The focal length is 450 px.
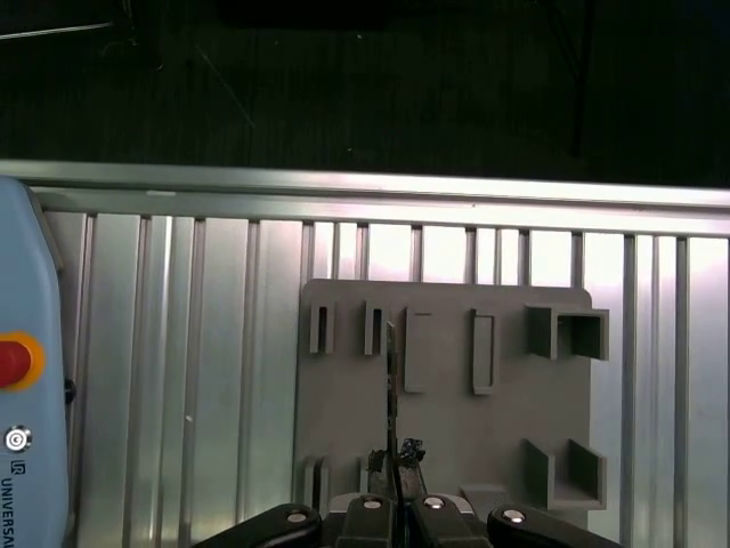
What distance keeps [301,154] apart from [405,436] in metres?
0.91

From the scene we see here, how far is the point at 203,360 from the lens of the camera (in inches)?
12.69

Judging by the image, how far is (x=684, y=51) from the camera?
3.781 feet

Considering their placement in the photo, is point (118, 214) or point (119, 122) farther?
point (119, 122)

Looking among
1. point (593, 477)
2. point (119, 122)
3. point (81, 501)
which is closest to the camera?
point (593, 477)

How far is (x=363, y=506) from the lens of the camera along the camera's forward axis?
11.2cm

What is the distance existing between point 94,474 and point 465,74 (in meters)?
1.13

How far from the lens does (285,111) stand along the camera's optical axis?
3.645 feet

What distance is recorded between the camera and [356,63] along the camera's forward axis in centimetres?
112.1

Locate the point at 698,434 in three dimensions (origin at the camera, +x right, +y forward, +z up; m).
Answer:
(0.244, 0.326, -0.114)

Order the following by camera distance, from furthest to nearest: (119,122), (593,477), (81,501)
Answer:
1. (119,122)
2. (81,501)
3. (593,477)

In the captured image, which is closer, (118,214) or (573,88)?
(118,214)

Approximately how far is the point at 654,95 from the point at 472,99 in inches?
18.55

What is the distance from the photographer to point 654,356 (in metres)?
0.33

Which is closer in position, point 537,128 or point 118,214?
point 118,214

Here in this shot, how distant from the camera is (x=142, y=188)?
329 mm

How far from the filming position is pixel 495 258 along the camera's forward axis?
0.33 metres

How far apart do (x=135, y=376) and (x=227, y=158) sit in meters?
0.88

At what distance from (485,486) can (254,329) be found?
0.647 ft

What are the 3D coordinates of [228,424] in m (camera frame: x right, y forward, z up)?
(-0.098, 0.321, -0.104)

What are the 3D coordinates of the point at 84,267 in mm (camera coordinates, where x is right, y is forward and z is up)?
(-203, 324, 8)

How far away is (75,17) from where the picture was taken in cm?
110.5

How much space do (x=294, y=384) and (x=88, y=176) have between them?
212mm
